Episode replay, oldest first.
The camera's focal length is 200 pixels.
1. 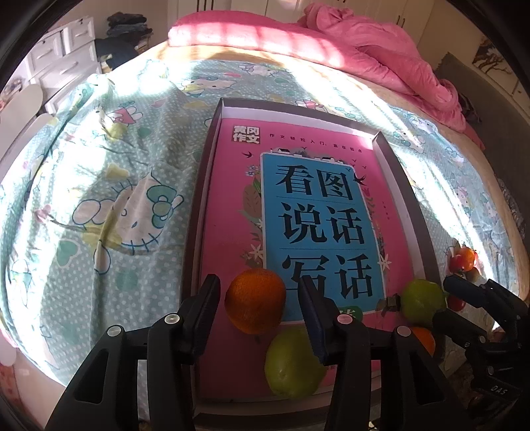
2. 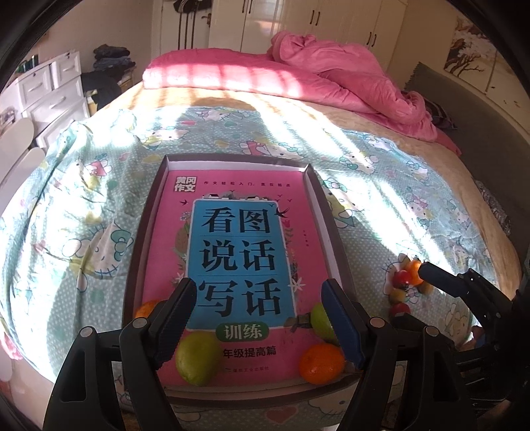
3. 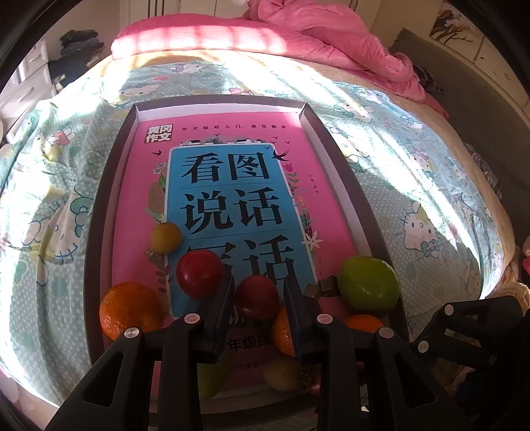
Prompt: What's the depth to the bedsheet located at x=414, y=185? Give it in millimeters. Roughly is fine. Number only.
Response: 260

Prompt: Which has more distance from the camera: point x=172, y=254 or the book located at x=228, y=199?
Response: book located at x=228, y=199

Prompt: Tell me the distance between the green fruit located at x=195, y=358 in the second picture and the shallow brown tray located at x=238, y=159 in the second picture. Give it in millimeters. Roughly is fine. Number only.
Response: 260

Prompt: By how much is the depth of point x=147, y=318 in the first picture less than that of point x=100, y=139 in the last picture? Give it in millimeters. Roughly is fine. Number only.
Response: 49

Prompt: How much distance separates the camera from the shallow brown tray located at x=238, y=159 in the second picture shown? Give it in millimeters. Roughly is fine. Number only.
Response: 292

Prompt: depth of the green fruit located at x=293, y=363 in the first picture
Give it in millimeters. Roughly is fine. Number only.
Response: 92

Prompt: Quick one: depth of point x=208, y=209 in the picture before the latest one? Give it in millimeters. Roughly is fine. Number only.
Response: 256

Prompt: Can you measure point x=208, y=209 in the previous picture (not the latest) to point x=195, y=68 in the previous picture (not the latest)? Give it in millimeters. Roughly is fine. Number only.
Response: 634

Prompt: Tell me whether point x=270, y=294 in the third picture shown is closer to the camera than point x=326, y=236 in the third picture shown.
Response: Yes

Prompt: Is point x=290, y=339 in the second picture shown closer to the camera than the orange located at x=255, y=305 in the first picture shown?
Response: No

